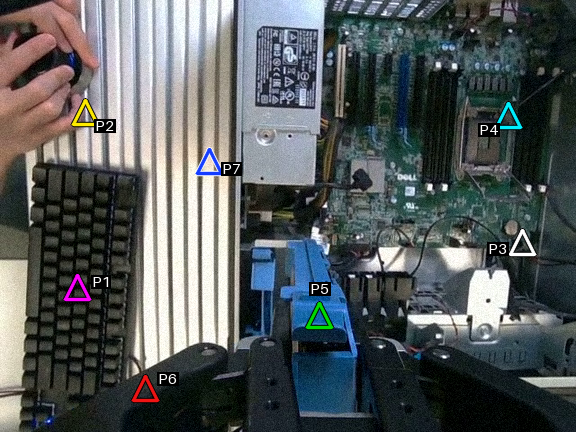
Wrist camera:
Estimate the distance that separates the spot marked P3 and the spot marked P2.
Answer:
roughly 596 mm
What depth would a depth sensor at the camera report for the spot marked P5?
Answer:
roughly 120 mm
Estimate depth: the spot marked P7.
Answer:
roughly 463 mm
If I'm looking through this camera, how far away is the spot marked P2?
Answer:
roughly 444 mm
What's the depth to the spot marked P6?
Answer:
roughly 84 mm
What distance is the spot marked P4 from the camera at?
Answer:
roughly 459 mm
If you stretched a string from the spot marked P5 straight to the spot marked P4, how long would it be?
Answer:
roughly 469 mm
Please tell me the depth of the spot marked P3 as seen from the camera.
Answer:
roughly 473 mm
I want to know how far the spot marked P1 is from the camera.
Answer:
roughly 439 mm
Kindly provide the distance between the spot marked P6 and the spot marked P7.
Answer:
roughly 402 mm
